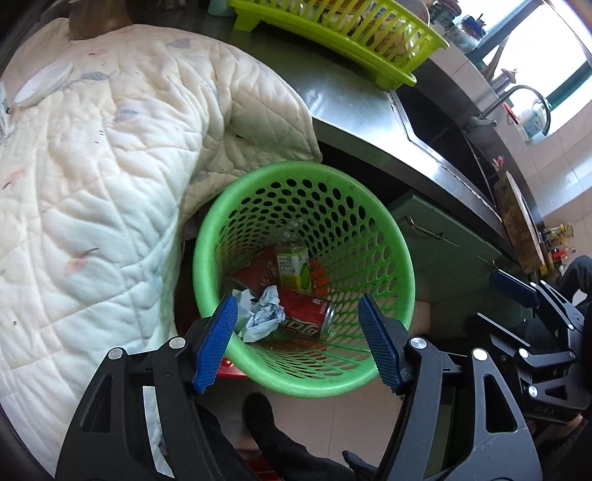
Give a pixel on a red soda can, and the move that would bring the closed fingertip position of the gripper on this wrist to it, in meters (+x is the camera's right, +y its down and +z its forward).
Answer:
[307, 315], offset (0.014, 0.077, 0.193)

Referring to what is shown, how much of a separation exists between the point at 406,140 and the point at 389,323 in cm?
32.2

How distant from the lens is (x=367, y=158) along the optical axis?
281mm

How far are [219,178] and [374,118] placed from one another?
0.832 feet

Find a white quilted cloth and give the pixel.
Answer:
(93, 167)

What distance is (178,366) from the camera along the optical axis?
6.2 cm

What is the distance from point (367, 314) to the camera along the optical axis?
0.103 metres

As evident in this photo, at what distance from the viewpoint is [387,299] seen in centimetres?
29.6

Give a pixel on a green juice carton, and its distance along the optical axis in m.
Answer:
(294, 268), 0.383 m

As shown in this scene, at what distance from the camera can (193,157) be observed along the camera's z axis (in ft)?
0.565

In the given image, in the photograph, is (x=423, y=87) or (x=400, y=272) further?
(x=423, y=87)

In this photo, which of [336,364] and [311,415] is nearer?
[336,364]

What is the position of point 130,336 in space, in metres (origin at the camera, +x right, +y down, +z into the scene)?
(-0.104, 0.060, 0.103)

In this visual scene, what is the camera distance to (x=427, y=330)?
3.738 feet

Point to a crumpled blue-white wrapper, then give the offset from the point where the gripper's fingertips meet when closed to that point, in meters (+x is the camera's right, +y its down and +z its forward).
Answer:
(261, 315), offset (-0.049, 0.066, 0.158)

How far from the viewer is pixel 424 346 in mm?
69

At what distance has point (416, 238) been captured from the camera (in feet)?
1.514

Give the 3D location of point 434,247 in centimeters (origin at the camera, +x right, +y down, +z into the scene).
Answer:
(34.0, 2.0, 49.8)

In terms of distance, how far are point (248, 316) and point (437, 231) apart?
41.3cm

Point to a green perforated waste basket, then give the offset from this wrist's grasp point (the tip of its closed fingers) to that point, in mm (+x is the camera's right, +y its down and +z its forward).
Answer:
(389, 237), offset (130, -37, 178)

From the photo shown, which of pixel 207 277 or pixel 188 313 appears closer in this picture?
pixel 207 277

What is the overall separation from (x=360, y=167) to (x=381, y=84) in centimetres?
22.8
